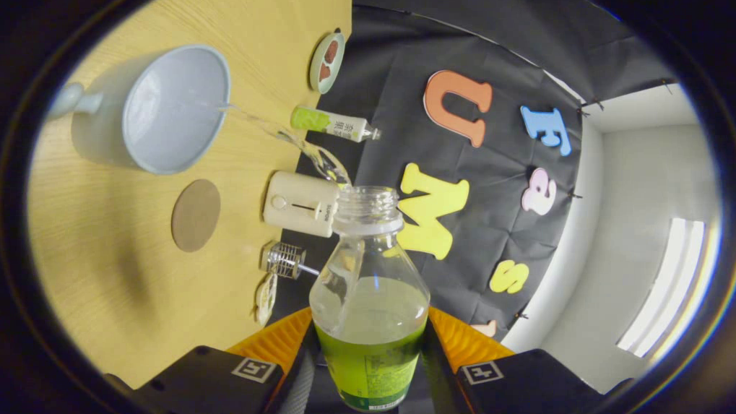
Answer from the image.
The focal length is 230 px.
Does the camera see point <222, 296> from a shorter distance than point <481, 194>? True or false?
True
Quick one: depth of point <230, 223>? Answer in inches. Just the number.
15.3
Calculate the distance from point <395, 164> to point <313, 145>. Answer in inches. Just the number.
10.7
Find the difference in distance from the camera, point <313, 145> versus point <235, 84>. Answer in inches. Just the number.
16.8
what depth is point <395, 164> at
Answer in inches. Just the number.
29.5
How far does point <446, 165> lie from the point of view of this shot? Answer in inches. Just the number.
30.7
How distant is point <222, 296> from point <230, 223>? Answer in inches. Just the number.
7.1
